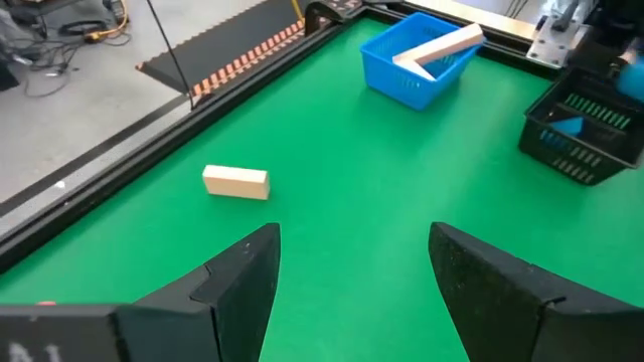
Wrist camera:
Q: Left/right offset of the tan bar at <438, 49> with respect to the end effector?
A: It's 5.6 inches to the right.
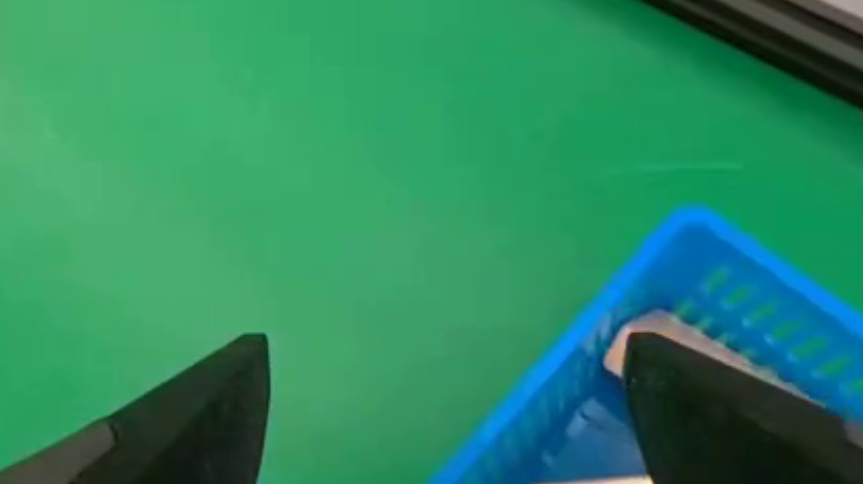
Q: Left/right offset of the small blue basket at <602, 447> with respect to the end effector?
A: It's 2.2 inches to the right.
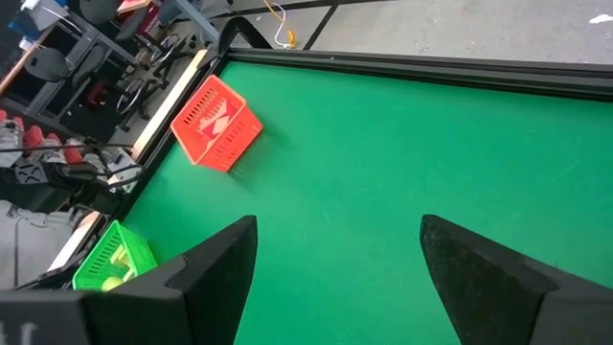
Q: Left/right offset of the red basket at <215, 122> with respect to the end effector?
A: It's 6.0 inches to the left.
